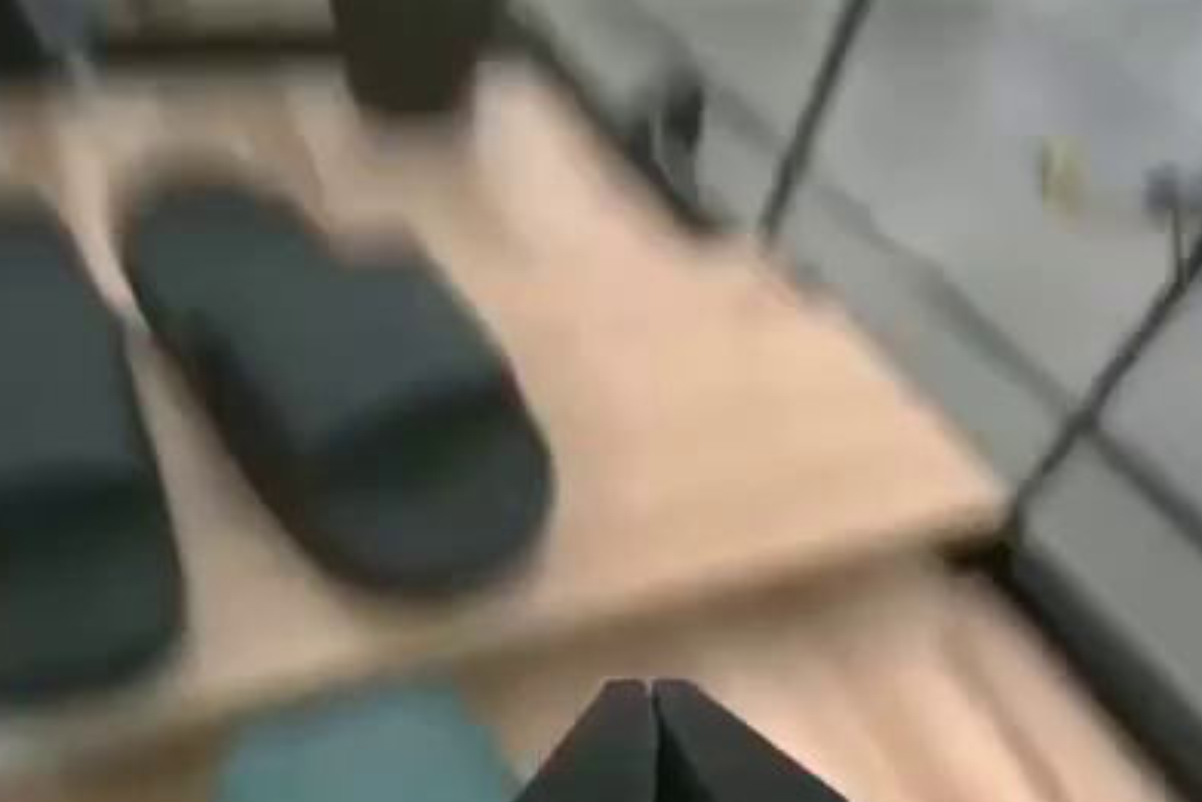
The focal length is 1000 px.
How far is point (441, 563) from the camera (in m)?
0.299
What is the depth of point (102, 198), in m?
0.525
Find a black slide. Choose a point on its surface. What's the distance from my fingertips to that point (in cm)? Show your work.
Where the fingertips would meet: at (649, 718), depth: about 10.9 cm
Black slide: at (342, 367), depth: about 30.5 cm
Forward = object depth - fingertip depth = 30.5 - 10.9 = 19.6 cm
Right of the fingertips: about -7.4 cm
Down from the fingertips: about -7.3 cm
Straight-line distance = sqrt(forward^2 + right^2 + down^2) = sqrt(19.6^2 + (-7.4)^2 + (-7.3)^2) = 22.2 cm
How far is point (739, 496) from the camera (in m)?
0.365
